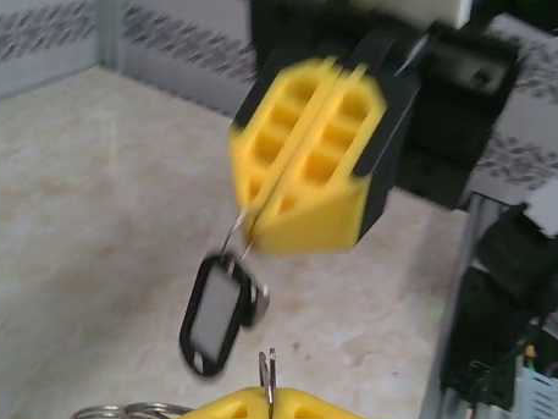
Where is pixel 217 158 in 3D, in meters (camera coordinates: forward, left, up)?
(0.720, 0.091, 0.075)

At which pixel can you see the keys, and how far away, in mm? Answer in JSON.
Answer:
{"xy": [215, 325], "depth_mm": 145}

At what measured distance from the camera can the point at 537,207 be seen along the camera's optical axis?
0.449 meters

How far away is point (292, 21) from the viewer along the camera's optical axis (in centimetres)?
18.4

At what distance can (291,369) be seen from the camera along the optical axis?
1.452 ft

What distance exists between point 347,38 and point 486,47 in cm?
4.7

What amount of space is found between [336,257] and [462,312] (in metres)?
0.156

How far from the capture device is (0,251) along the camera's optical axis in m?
0.487

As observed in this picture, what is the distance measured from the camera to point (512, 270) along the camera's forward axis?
0.447 m

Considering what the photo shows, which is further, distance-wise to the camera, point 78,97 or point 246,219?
point 78,97

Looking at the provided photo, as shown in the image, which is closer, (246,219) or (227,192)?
(246,219)

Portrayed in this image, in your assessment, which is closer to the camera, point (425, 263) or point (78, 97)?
point (425, 263)

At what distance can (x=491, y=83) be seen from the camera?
16.8cm

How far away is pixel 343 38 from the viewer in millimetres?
177

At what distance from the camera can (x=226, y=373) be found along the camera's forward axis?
42.5cm

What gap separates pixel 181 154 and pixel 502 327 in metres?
0.478

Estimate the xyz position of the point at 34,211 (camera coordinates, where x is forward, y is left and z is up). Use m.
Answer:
(0.546, 0.282, -0.003)

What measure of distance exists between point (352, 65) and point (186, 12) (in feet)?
2.568
